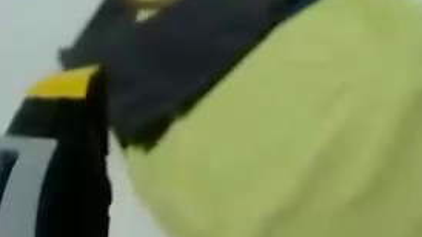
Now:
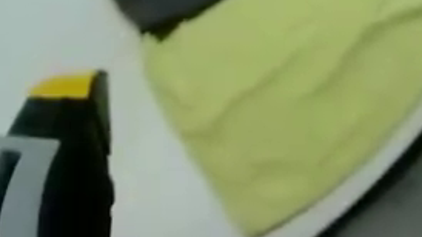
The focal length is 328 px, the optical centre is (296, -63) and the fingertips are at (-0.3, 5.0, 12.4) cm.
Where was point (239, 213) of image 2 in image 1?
out of view
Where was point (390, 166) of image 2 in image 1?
out of view
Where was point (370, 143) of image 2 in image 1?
out of view
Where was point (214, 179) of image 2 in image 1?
out of view
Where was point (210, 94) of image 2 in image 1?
[233, 213]
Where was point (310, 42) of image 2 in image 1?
[350, 120]
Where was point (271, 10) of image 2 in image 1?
[287, 90]
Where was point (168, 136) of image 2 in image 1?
out of view
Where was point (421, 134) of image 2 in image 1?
out of view
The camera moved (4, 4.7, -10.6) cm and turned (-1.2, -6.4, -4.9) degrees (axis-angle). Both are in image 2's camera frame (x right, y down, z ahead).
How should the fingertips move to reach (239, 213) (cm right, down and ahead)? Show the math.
In image 1: out of view, so can't triangulate
Depth: about 19.0 cm
Right of the camera: about -4.5 cm
Down from the camera: about 22.2 cm
Offset = (right, down, depth) - fingertips = (-4.5, 22.2, 19.0) - (-0.3, 5.0, 12.4) = (-4.2, 17.2, 6.6) cm
Between the fingers? no
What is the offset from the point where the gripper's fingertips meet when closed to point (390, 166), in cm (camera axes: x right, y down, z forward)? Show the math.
In image 1: out of view, so can't triangulate
Depth: about 23.0 cm
Right of the camera: about 8.4 cm
Down from the camera: about 20.4 cm
Offset = (right, down, depth) - fingertips = (8.4, 20.4, 23.0) - (-0.3, 5.0, 12.4) = (8.7, 15.4, 10.6) cm
Between the fingers? no
